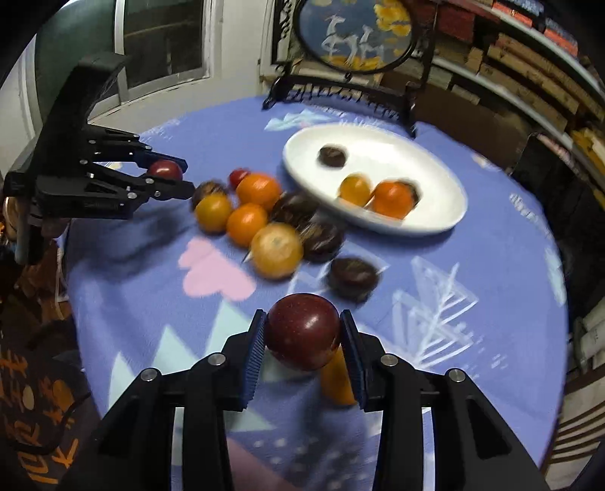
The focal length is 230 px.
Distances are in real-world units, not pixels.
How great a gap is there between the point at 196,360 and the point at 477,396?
0.16 m

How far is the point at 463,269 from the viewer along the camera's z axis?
0.22 meters

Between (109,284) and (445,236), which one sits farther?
(445,236)

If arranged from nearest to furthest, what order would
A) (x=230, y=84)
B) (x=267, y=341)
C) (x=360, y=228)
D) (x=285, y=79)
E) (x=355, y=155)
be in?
(x=267, y=341), (x=360, y=228), (x=355, y=155), (x=285, y=79), (x=230, y=84)

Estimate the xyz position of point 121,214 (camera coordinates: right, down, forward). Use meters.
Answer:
(-0.126, -0.029, 0.122)

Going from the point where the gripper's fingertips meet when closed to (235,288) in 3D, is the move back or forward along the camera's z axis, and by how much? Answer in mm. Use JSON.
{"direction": "forward", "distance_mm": 54}

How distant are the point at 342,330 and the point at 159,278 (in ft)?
0.54

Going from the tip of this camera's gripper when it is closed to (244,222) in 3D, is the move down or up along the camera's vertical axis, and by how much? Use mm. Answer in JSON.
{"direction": "up", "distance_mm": 66}

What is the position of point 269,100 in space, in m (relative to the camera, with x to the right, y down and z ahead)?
(-0.087, -0.394, 0.486)

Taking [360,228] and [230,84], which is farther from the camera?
[230,84]

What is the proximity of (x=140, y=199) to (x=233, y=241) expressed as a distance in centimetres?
9.9

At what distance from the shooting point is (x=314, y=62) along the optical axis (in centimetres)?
113.0

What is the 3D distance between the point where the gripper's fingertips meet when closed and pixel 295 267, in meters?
0.07

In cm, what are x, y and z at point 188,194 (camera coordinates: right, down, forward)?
(-10.5, -5.7, 18.8)

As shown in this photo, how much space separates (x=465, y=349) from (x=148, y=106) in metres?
1.53

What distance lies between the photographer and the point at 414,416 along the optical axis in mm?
45

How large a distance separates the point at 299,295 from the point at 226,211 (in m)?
0.13

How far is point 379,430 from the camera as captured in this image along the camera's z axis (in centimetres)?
12.0

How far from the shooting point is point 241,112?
0.47 m

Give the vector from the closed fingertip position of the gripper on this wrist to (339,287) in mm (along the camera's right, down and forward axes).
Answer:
(26, -14, 47)

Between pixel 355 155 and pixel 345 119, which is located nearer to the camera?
pixel 355 155

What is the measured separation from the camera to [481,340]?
165mm

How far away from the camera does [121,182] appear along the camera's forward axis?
0.408 feet

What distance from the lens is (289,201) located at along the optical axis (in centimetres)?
20.5

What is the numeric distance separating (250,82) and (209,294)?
1587 mm

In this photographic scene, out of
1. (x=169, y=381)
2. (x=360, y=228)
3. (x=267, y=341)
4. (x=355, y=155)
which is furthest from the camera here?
(x=355, y=155)

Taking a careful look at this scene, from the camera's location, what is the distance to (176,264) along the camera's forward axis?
0.19m
